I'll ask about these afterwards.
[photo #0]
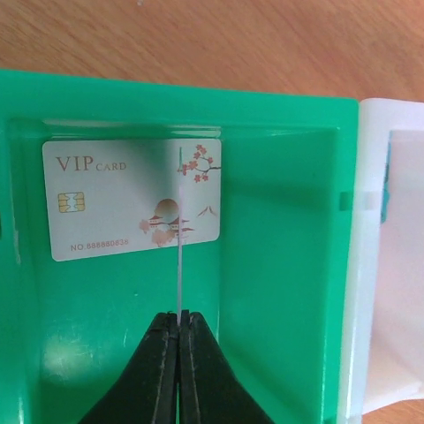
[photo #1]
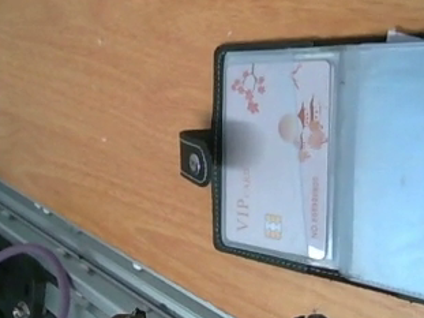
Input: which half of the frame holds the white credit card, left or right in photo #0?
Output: left
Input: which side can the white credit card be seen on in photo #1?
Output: right
